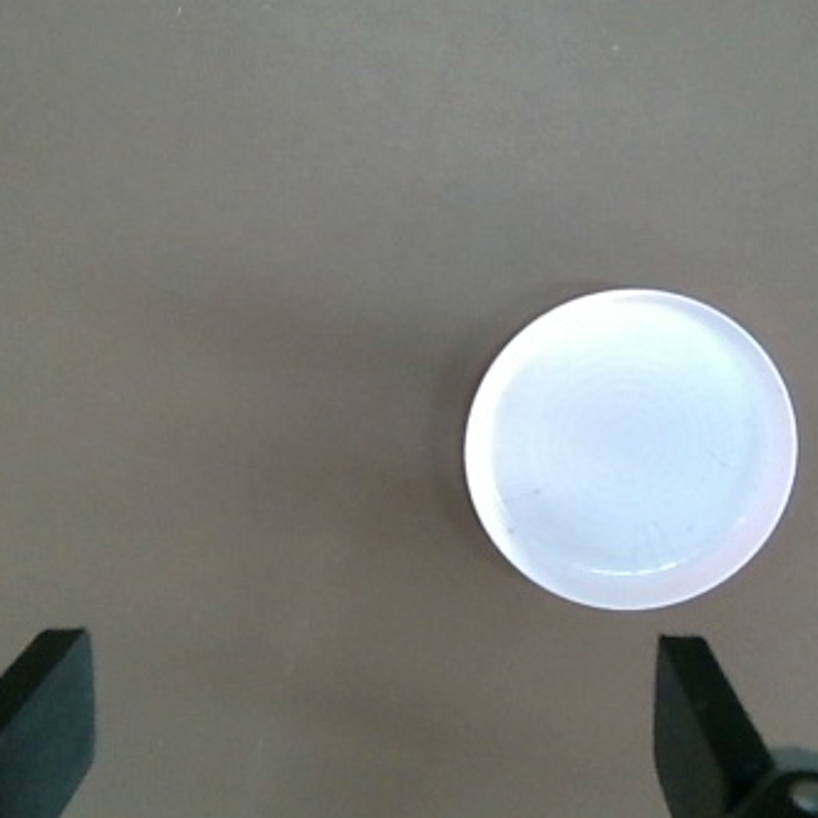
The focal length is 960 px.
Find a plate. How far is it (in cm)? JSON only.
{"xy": [630, 442], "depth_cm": 55.2}
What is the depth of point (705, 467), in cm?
55.2
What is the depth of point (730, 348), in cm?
53.7
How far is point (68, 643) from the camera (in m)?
0.141
